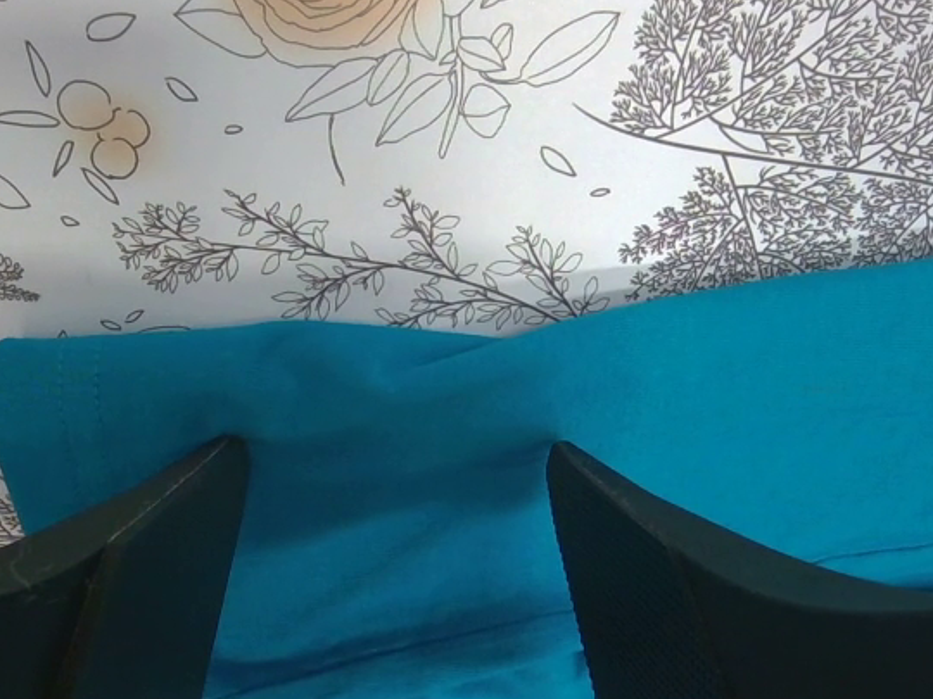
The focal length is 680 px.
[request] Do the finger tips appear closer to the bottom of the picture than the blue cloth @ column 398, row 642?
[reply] no
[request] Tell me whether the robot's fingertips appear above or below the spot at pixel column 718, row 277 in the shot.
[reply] below
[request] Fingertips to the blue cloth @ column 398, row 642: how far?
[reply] about 5.8 cm
